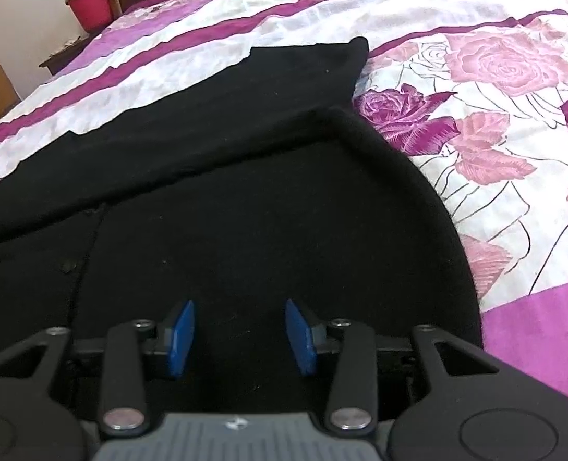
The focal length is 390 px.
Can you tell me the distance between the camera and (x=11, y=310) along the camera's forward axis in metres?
0.211

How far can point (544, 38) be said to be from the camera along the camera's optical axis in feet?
0.846

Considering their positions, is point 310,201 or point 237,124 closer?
point 310,201

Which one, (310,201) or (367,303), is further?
(310,201)

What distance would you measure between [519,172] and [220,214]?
16.4cm

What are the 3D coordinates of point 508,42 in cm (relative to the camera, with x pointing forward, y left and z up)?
(26.8, -20.2, 15.9)

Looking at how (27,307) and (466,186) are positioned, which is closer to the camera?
(466,186)

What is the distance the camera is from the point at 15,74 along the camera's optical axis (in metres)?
2.093

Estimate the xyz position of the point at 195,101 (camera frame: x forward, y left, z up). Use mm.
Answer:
(351, 83, 124)

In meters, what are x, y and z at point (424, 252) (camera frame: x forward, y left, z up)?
(0.158, -0.060, -0.010)

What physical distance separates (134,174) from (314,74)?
6.71 inches

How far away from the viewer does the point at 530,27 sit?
0.279m

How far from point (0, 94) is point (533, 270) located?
9.574 feet

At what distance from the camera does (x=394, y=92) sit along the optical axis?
10.43 inches

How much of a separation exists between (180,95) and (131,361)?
36.3 centimetres

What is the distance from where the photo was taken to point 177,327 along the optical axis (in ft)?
0.330

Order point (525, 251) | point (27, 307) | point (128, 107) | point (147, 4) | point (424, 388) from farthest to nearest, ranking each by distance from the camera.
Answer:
point (147, 4) > point (128, 107) > point (27, 307) > point (525, 251) > point (424, 388)

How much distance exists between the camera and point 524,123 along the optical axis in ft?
0.635

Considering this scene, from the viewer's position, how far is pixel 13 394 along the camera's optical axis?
2.05 inches

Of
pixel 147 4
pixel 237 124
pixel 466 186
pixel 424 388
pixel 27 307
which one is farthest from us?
pixel 147 4

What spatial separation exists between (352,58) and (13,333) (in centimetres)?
33.6

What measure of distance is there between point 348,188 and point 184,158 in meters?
0.127

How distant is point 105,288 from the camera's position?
0.652ft
